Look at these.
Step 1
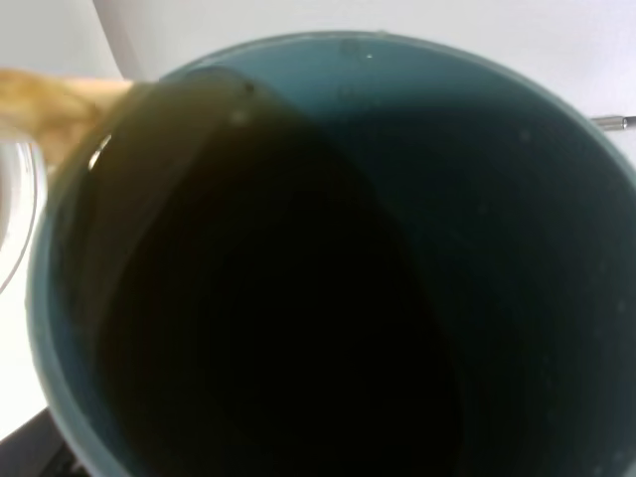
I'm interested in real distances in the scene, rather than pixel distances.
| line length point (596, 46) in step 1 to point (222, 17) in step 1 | 24.9 centimetres |
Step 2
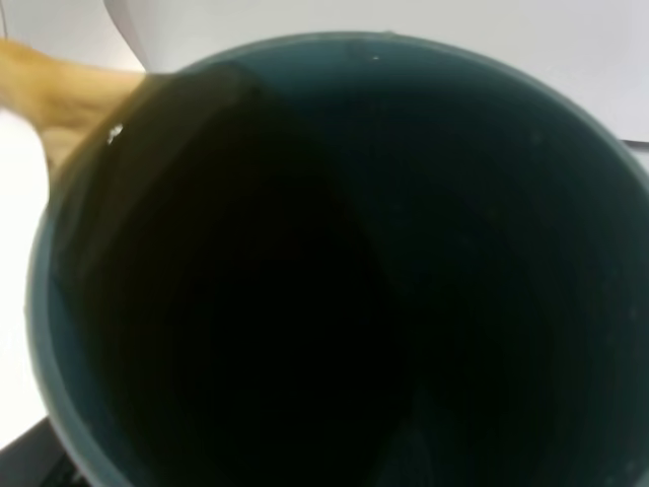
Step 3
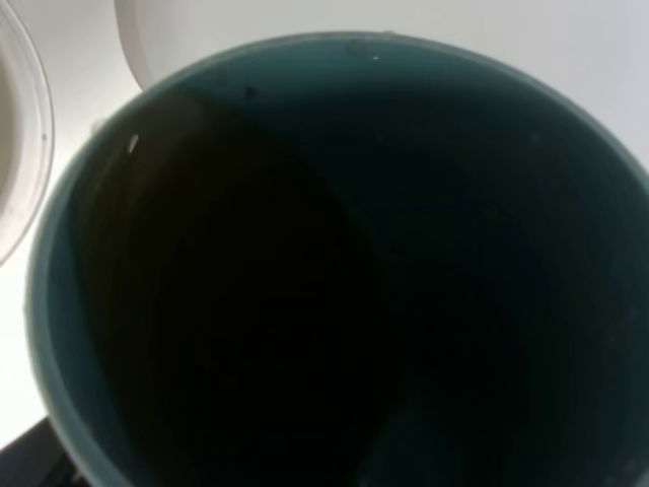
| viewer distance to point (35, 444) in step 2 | 8.4 centimetres |
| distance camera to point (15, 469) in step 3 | 7.9 centimetres |
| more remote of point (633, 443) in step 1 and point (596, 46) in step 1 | point (596, 46) in step 1 |
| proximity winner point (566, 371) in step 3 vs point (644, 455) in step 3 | point (644, 455) in step 3 |
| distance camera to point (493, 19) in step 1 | 39.8 centimetres |
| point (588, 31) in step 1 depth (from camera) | 38.9 centimetres |
